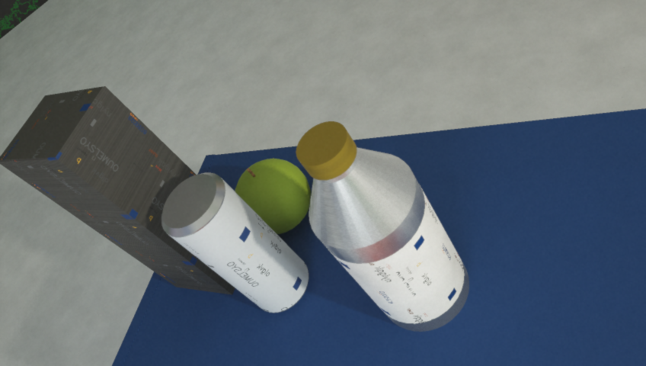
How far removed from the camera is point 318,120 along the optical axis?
957 mm

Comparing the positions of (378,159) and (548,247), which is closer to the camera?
(378,159)

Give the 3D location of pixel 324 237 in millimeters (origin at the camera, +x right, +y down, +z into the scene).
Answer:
(1, 31, 314)

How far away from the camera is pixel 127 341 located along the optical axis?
0.512m

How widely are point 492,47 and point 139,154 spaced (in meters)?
0.647

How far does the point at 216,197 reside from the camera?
1.199ft

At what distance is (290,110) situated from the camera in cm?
100.9

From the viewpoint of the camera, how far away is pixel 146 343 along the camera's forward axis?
501 millimetres

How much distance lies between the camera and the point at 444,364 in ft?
1.206

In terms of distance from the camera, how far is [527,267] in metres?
0.381

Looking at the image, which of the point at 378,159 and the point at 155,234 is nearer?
the point at 378,159

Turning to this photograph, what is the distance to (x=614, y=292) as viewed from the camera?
346mm

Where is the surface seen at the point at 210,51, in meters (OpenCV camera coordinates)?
(-0.265, -0.310, 1.282)

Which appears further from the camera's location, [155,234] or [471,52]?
[471,52]

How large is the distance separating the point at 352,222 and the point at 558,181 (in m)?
0.197

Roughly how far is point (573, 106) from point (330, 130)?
22.04 inches

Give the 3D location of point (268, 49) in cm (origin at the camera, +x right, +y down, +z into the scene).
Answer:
(-11.7, -28.6, 116.9)

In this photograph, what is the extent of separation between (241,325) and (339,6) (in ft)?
2.773

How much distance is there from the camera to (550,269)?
37.3 cm

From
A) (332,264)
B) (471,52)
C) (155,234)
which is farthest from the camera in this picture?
(471,52)

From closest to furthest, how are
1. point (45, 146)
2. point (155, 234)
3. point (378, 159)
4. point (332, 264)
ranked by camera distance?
point (378, 159) < point (45, 146) < point (155, 234) < point (332, 264)

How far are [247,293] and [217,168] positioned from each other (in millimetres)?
216

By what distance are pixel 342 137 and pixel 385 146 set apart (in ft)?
0.768
